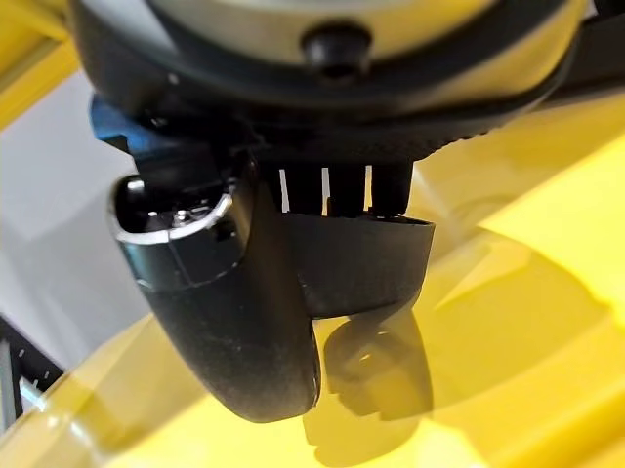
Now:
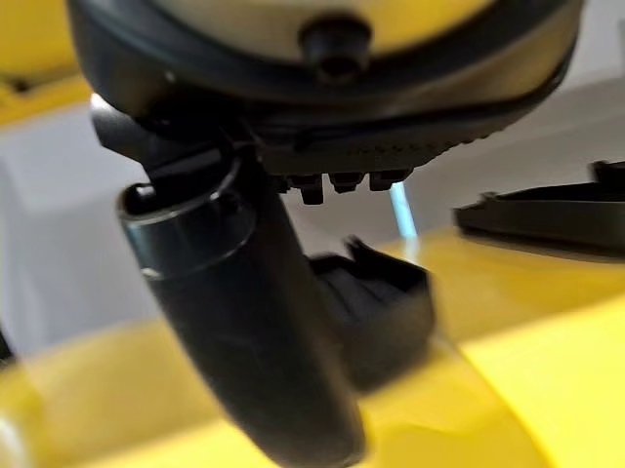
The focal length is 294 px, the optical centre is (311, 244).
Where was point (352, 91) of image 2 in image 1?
on the gripper
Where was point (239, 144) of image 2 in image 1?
on the gripper
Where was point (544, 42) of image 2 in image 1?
on the gripper
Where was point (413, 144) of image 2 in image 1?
on the gripper
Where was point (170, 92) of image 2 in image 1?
on the gripper
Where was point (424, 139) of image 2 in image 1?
on the gripper
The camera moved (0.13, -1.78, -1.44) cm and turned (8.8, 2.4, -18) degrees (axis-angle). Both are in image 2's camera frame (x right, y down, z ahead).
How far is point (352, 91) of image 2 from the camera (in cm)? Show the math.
Same point in image 1: it moves with the camera, so can't triangulate
Depth by eye ~ 5.1 cm
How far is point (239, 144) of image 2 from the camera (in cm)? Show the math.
Same point in image 1: it moves with the camera, so can't triangulate
Depth by eye ~ 6.2 cm
